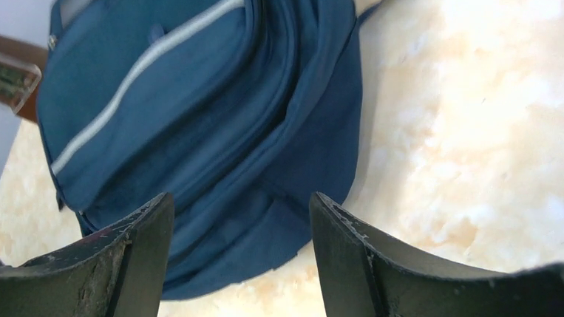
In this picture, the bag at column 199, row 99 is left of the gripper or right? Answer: Left.
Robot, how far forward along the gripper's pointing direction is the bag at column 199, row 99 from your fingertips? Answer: 73 mm.
